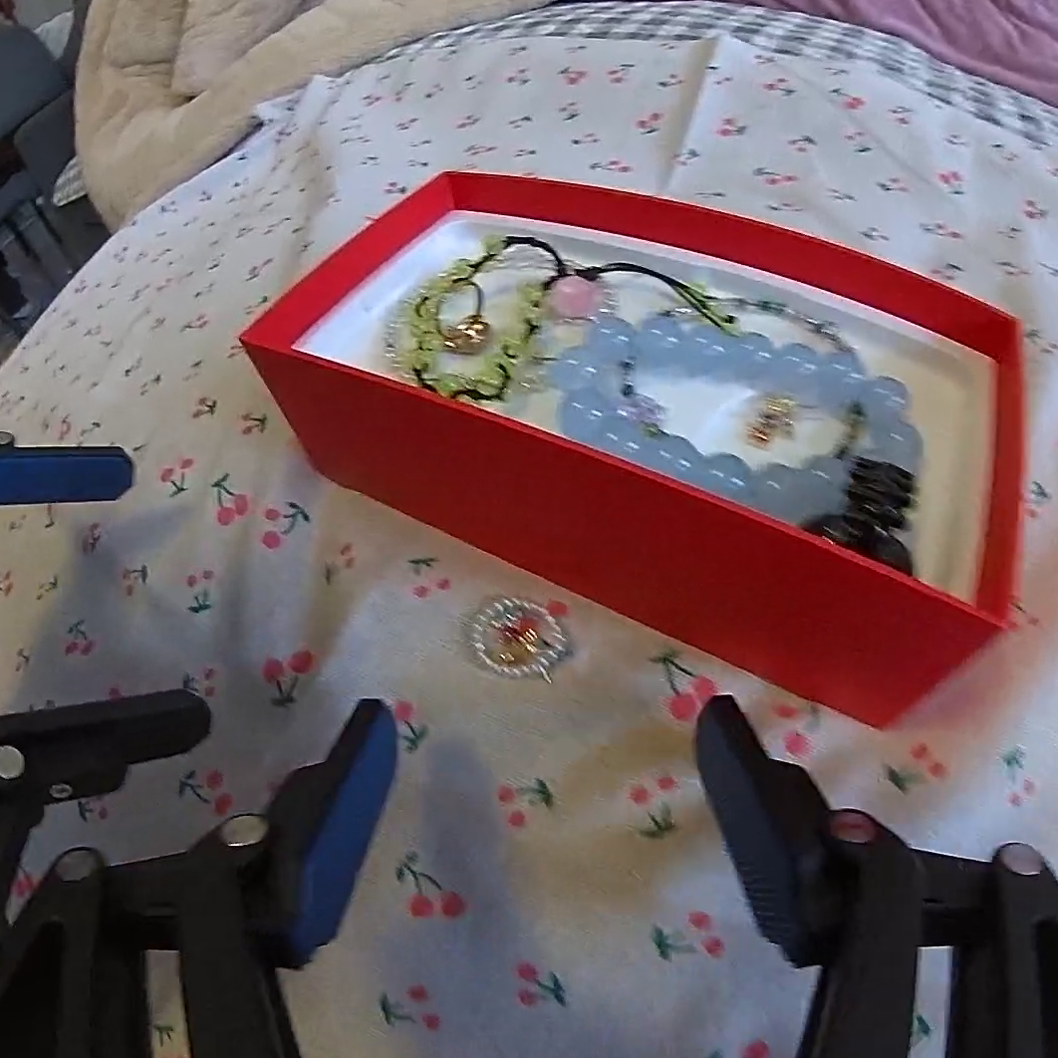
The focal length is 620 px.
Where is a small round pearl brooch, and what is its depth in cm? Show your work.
Position in the image: (518, 638)
Edges: (465, 632), (569, 643)
Size in the image = √((569 − 465)² + (643 − 632)²) = 105 px
Real size ≈ 2.6 cm
Depth = focal length × real size / size in the image = 620 × 2.6 / 105 = 15.4 cm
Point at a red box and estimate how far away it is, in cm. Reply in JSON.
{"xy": [605, 519], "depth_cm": 11.5}
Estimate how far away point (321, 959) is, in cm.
11.2
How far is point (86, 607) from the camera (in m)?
0.171
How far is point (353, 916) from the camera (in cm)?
11.8
